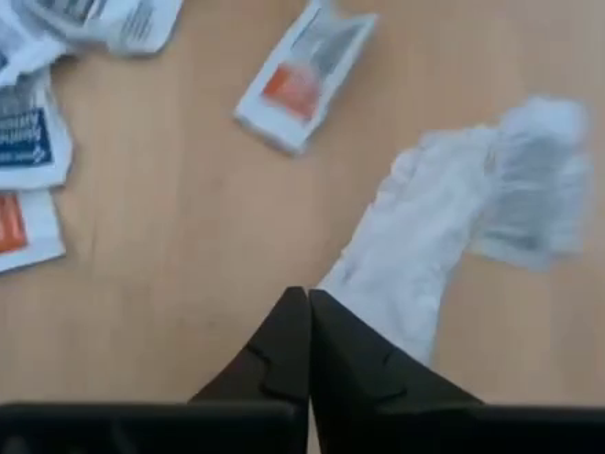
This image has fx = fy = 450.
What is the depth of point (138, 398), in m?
0.134
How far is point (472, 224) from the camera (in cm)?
16.4
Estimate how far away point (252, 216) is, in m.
0.152
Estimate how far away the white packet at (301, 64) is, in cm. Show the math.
Physical span: about 2.7 cm
Edges: (275, 48), (338, 88)
Apparent span = sqrt((338 - 275)^2 + (88 - 48)^2) = 75 px
Depth = focal length * physical span / apparent span = 450 * 2.7 / 75 = 16.2 cm
